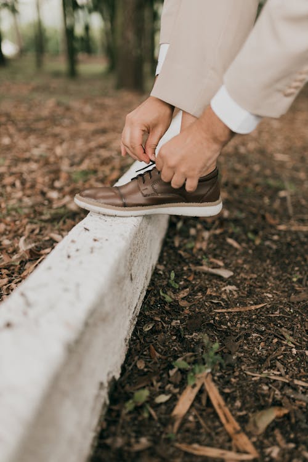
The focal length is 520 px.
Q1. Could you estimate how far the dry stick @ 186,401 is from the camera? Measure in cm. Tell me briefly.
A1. 88.6 centimeters from the camera.

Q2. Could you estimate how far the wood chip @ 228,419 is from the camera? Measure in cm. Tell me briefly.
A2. 86.2 centimeters from the camera.

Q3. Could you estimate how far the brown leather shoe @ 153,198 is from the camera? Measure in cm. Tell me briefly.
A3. 104.6 centimeters from the camera.

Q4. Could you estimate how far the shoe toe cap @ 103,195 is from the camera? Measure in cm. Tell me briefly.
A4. 102.6 centimeters from the camera.

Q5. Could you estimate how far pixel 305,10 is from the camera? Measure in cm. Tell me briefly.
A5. 77.5 centimeters from the camera.

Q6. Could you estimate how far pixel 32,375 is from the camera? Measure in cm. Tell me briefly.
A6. 68.1 centimeters from the camera.

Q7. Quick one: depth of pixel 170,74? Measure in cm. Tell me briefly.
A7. 99.9 centimeters, roughly.

